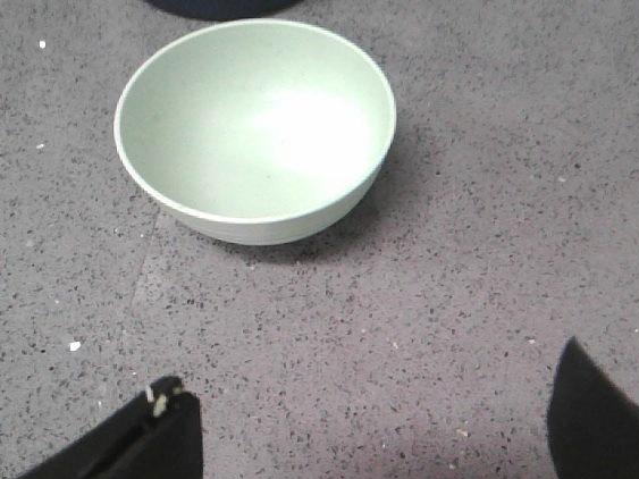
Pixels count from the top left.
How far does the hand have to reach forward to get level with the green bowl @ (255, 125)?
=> The green bowl @ (255, 125): 23.7 centimeters.
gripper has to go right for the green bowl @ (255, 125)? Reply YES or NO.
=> NO
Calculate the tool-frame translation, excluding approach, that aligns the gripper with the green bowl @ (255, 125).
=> It's 6.3 centimeters left and 3.0 centimeters up in the gripper's frame.
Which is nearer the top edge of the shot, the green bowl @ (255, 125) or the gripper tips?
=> The green bowl @ (255, 125) is nearer the top of the shot than the gripper tips.
